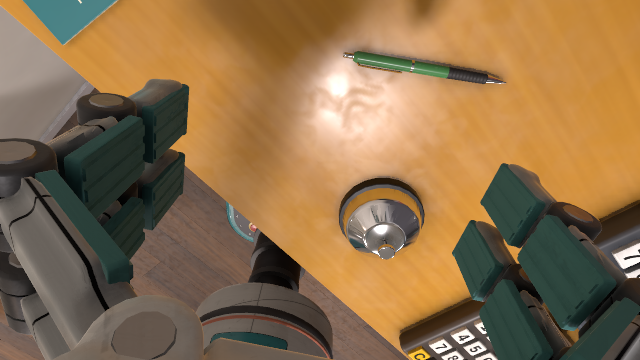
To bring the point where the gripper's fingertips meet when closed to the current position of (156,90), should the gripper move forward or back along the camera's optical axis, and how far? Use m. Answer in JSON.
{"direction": "back", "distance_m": 0.030}

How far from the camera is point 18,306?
8.7cm

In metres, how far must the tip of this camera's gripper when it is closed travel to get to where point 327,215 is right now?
0.26

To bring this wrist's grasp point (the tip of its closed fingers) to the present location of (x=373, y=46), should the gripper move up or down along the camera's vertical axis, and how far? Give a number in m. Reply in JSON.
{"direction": "up", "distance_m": 0.112}

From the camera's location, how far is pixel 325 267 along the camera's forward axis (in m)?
0.44

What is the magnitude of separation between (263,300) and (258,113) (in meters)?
0.42

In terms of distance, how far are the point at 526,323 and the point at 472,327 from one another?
37.4 cm

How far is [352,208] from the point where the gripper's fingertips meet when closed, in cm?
22.0

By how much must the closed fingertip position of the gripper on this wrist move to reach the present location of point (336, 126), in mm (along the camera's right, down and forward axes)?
(10, -50, 200)

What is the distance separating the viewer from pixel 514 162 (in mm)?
358

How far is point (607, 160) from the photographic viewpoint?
351mm

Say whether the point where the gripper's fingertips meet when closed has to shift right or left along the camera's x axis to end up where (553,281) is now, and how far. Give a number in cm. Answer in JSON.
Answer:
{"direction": "right", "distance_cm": 6.0}

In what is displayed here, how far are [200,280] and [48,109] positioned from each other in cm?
96.5

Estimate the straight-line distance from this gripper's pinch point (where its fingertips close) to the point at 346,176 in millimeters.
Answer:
228

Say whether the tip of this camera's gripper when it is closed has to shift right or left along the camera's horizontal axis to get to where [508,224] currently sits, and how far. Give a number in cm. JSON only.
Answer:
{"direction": "right", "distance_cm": 6.0}

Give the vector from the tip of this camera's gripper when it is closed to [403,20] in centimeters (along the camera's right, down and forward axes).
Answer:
(6.2, -12.9, 15.0)

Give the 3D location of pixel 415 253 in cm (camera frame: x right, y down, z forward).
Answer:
(11.0, 8.5, 42.2)

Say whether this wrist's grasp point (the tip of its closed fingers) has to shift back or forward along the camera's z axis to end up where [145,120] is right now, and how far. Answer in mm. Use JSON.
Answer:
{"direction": "back", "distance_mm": 39}

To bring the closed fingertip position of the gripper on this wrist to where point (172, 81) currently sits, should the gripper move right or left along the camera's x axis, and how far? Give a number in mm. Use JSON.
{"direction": "left", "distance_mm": 57}

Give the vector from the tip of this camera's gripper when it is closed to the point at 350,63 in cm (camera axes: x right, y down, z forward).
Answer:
(2.0, -10.0, 16.9)
